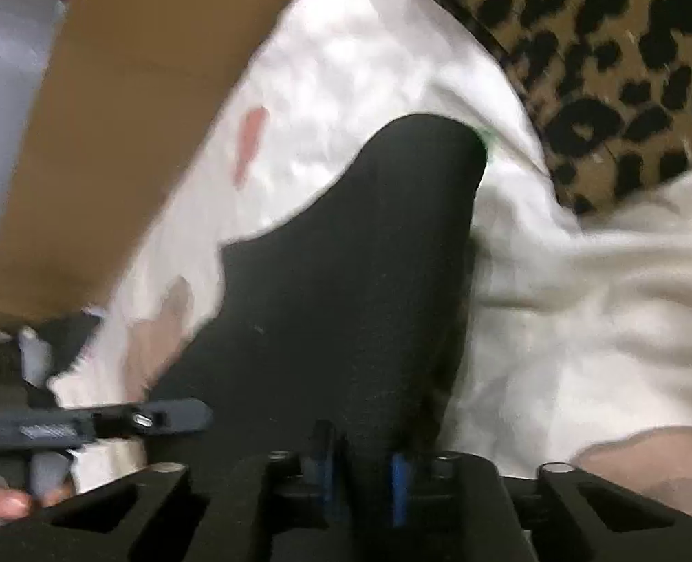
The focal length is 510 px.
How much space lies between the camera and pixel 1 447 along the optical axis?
0.24 m

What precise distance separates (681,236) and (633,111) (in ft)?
0.14

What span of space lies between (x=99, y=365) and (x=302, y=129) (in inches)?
19.33

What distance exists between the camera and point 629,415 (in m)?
0.13

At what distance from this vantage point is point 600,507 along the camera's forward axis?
73mm

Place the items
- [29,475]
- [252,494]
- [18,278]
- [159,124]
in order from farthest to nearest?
[18,278] > [159,124] > [29,475] > [252,494]

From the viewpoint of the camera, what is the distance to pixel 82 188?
24.75 inches

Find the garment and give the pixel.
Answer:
(354,285)

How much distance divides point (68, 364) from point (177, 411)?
0.61 m

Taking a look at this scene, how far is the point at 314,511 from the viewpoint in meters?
0.09

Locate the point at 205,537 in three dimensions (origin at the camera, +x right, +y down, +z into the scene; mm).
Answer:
(-20, 36, 63)

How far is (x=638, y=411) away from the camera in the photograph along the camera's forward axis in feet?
0.43

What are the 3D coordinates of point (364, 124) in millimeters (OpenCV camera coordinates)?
(11, -91, 289)

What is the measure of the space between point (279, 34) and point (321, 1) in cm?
6.4

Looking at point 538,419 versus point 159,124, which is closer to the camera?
point 538,419

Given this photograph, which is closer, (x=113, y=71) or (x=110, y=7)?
(x=110, y=7)

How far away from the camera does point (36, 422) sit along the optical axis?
24.7cm

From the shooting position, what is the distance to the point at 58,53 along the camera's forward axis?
440 millimetres
